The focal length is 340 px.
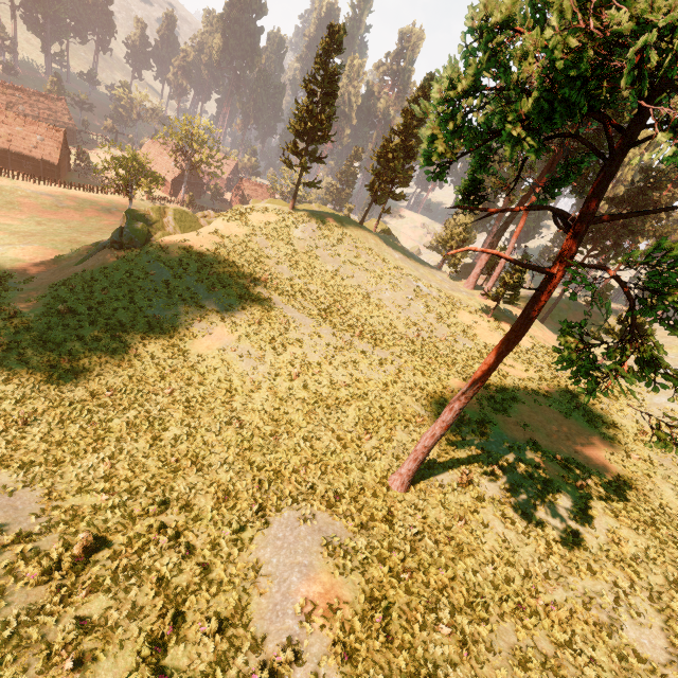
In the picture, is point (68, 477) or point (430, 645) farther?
point (68, 477)

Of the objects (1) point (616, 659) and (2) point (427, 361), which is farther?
(2) point (427, 361)

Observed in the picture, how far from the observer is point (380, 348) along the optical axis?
22.9 m

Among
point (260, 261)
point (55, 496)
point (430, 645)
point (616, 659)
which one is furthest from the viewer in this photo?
point (260, 261)

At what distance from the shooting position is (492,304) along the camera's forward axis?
40094 millimetres

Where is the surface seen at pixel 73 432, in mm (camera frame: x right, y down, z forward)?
(-11534, 4075, 14734)

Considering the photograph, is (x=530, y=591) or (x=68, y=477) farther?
(x=68, y=477)

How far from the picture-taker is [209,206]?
252 ft

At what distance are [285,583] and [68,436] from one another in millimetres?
11437

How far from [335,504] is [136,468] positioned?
801 centimetres

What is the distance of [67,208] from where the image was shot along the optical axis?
47.9 m

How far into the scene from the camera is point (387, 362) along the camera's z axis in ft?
69.5

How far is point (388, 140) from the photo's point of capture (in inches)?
1510

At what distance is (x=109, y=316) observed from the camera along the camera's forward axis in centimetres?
2155

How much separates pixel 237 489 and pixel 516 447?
1341cm

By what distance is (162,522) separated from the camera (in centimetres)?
1149

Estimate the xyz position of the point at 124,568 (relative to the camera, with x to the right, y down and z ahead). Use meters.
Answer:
(-6.12, 6.54, 9.66)

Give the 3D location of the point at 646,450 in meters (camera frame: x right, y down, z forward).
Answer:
(18.11, 6.58, 19.95)

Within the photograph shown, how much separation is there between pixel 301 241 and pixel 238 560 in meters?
29.8

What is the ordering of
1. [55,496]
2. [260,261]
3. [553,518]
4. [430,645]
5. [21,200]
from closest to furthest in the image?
[430,645] → [55,496] → [553,518] → [260,261] → [21,200]

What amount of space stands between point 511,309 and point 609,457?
24625 mm

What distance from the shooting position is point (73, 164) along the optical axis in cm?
6762

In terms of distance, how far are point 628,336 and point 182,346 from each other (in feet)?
67.9
